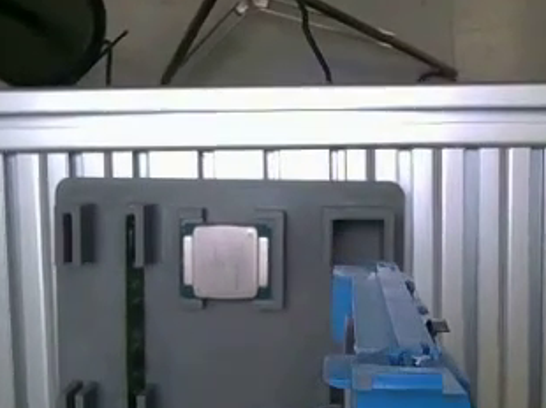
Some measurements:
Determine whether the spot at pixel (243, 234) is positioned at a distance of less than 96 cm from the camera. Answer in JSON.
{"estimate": true}
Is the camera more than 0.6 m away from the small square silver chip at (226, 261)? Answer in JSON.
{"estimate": false}
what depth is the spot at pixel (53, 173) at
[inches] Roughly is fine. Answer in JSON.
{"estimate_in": 17}
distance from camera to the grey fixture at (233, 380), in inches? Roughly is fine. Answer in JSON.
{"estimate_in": 16}
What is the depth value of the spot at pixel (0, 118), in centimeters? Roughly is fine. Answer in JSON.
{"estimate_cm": 43}
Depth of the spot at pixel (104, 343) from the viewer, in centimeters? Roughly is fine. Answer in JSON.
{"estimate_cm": 42}
